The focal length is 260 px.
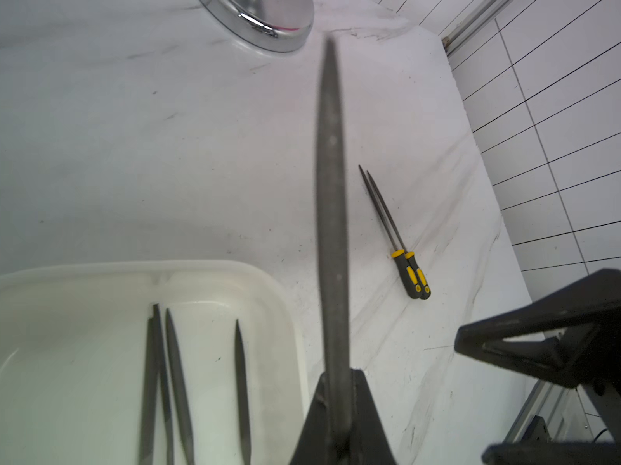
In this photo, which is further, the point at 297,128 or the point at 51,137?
the point at 297,128

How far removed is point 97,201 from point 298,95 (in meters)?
0.228

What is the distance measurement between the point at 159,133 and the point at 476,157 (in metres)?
0.601

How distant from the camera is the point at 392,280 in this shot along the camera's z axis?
1.067 ft

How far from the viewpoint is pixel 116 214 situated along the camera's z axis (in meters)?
0.201

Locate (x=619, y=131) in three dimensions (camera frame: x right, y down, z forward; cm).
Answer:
(53.4, -16.5, 40.0)

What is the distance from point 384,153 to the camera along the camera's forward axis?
15.07 inches

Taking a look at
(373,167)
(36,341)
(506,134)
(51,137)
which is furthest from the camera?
(506,134)

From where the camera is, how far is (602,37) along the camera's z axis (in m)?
0.404

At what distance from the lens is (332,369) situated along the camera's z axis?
0.066 metres

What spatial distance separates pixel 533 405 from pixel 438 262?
0.991ft

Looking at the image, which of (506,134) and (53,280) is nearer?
(53,280)

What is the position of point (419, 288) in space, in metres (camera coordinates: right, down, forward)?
(0.142, 0.068, 0.326)

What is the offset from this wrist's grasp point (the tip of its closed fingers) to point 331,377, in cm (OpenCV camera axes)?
(-0.4, -1.6, -2.9)

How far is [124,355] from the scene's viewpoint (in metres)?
0.183

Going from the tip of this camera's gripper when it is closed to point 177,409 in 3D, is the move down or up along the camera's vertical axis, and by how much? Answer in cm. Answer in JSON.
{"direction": "down", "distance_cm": 6.3}

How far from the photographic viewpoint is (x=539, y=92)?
0.482 meters

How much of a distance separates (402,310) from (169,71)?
34.1cm

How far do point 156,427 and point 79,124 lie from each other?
20.4cm

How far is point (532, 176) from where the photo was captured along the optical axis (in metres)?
0.507

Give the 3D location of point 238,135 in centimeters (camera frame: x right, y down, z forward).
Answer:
(-6.9, -9.0, 26.7)

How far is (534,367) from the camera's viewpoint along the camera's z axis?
12.3 cm

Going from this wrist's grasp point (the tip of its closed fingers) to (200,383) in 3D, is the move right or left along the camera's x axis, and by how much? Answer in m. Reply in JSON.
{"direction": "left", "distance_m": 0.089}

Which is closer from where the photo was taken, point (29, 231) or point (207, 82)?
point (29, 231)

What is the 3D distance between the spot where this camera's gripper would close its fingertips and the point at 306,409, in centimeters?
9.6

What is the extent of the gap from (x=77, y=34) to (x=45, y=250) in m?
0.159

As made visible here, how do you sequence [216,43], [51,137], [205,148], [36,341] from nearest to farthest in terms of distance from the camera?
[36,341] → [51,137] → [205,148] → [216,43]
